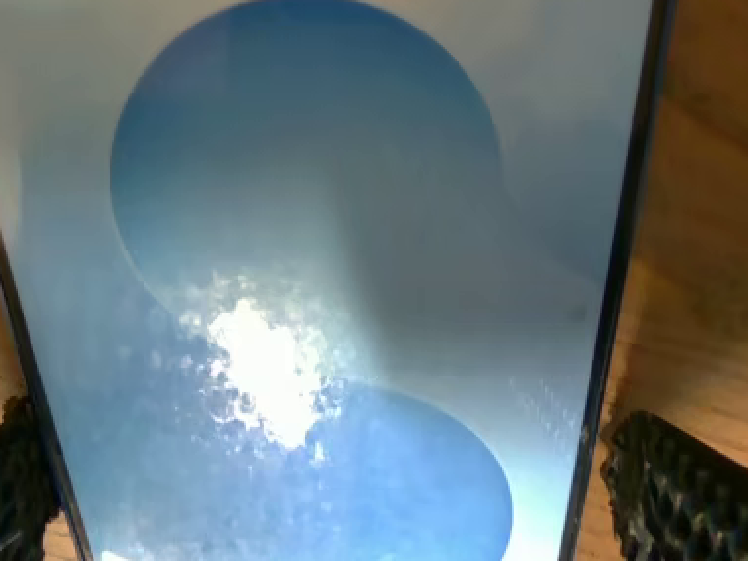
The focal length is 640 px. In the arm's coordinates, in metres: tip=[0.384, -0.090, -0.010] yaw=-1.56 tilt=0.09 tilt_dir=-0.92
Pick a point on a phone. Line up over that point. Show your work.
Phone: pixel (300, 77)
Where the gripper would land: (330, 453)
Offset right in the picture ≈ -0.004 m
Offset up in the picture ≈ 0.056 m
Picture right, in the arm's axes = (cos(yaw), sin(yaw)) = (cos(-1.56), sin(-1.56)) = (0.011, -1.000)
Picture up, in the arm's axes = (-sin(yaw), cos(yaw)) = (1.000, 0.011)
Move = offset right × picture right + offset up × picture up = -0.004 × (0.011, -1.000) + 0.056 × (1.000, 0.011) = (0.056, 0.005) m
New position = tip + move = (0.384, -0.090) + (0.056, 0.005) = (0.440, -0.085) m
Distance to move = √(0.056² + 0.005²) = 0.056 m
Lined up before the move (within 0.02 m)? 0.056 ≥ 0.02, so no
